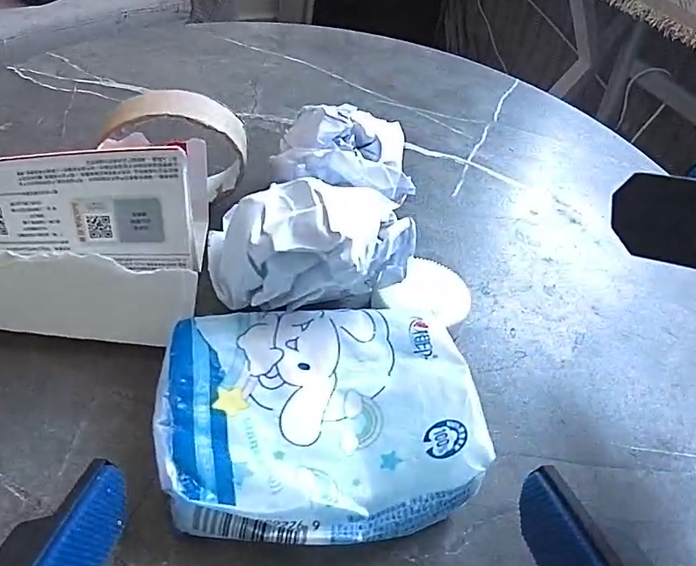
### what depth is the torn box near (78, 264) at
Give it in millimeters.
Along the camera's viewing axis, the torn box near (78, 264) is 126 mm out.

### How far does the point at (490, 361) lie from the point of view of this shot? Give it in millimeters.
The point at (490, 361) sits 164 mm from the camera.

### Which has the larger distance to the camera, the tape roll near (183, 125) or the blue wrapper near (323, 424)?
Measured from the camera, the farther of the tape roll near (183, 125) and the blue wrapper near (323, 424) is the tape roll.

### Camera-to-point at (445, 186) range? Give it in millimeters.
Along the camera's viewing axis, the point at (445, 186) is 231 mm out.

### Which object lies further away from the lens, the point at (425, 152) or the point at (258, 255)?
Of the point at (425, 152) and the point at (258, 255), the one with the larger depth is the point at (425, 152).

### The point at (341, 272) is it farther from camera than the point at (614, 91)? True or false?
False

